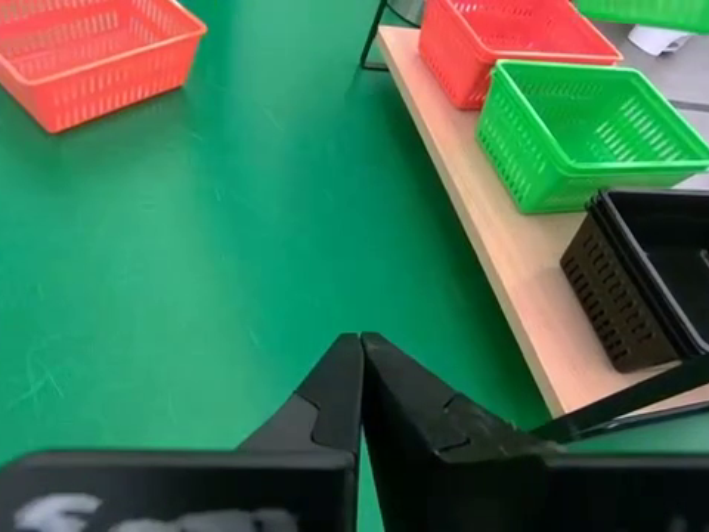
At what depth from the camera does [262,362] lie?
292 millimetres

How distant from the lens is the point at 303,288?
33.2 cm

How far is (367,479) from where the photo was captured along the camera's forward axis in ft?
0.899

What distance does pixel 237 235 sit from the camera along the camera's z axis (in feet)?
1.114

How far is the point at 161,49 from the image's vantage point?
14.19 inches

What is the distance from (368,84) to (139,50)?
23.2cm

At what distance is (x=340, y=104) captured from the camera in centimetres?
46.2

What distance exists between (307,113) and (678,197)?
0.293 metres

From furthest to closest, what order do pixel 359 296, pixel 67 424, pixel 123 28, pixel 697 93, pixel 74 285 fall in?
pixel 697 93, pixel 123 28, pixel 359 296, pixel 74 285, pixel 67 424

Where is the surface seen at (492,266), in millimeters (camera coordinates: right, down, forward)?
(93, 1, 335)

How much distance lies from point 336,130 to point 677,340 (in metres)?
0.301

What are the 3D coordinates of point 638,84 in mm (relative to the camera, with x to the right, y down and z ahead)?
(233, -149, 417)

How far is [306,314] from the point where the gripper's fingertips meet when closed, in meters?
0.215

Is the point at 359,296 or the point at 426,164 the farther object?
the point at 426,164

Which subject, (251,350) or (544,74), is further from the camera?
(544,74)

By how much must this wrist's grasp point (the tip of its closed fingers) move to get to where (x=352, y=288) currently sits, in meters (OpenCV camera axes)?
(-0.003, -0.003, 0.235)

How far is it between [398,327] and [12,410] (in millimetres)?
237

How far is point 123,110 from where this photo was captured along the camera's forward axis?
373 millimetres

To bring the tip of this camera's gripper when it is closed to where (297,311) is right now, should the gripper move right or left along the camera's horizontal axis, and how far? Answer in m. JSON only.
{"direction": "left", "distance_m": 0.039}

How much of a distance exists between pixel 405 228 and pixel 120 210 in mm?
218

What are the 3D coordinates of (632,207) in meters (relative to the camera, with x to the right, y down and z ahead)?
(0.179, -0.038, 0.326)

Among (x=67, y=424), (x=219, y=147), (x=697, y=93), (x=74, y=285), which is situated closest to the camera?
(x=67, y=424)

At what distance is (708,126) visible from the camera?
2.537 metres

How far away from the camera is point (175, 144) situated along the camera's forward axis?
0.370 metres

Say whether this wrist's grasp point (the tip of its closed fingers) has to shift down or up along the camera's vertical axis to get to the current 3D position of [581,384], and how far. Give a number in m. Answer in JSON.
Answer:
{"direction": "down", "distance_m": 0.052}

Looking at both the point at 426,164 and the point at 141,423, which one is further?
the point at 426,164

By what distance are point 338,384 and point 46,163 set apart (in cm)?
34.2
